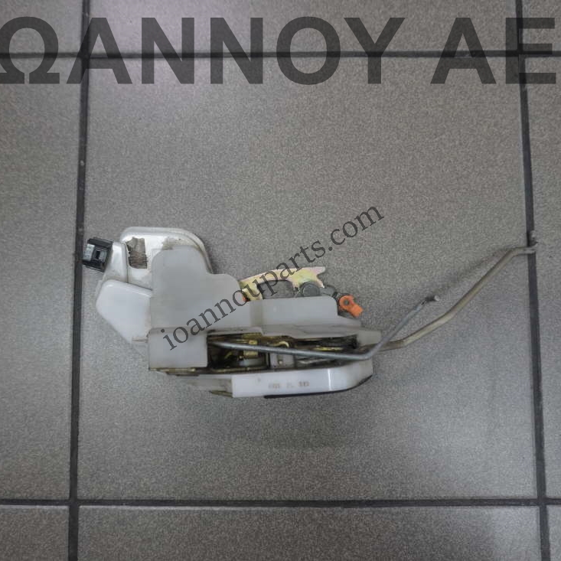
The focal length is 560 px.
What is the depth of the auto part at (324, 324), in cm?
38.8
